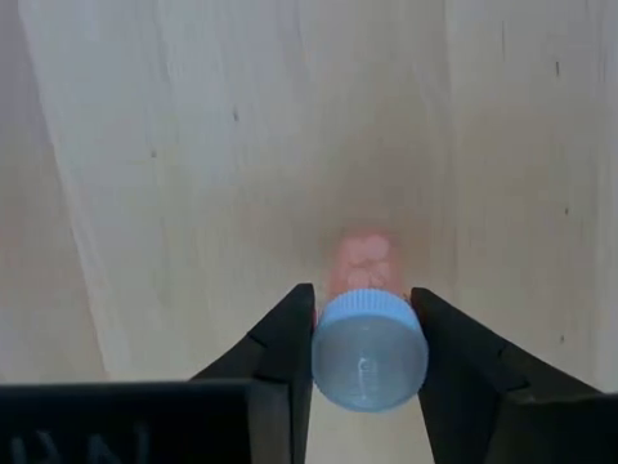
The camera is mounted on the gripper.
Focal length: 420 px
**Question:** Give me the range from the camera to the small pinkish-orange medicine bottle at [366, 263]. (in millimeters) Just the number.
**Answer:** 145

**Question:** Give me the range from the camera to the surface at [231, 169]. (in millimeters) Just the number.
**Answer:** 147

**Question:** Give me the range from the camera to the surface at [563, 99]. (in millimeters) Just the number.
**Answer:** 129

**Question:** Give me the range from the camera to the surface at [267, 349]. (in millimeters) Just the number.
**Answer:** 70

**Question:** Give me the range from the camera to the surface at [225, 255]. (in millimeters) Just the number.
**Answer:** 153

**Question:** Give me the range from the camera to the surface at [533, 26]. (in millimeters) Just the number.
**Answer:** 126

